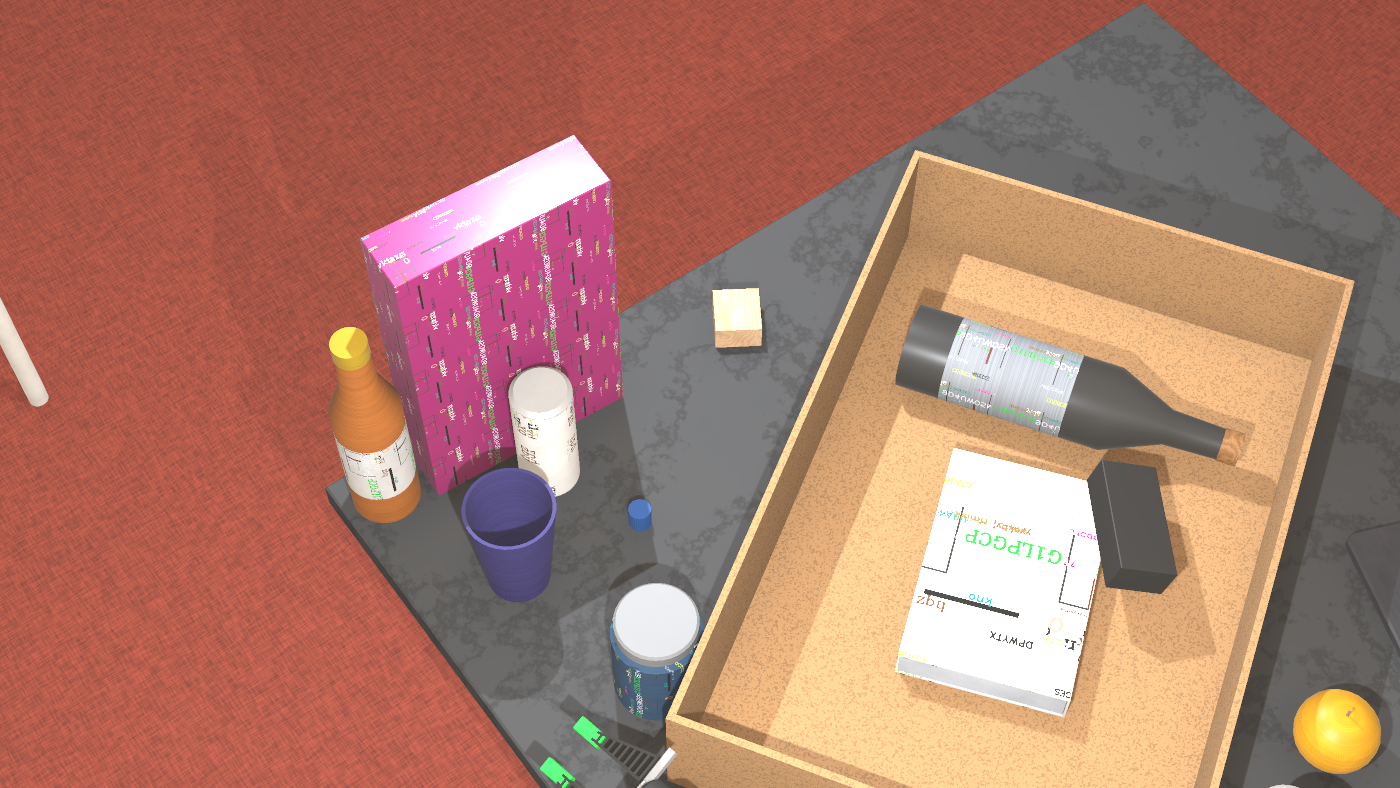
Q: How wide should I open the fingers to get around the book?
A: 0.5 feet
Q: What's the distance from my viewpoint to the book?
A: 5.5 feet
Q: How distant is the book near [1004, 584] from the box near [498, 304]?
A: 1.6 feet
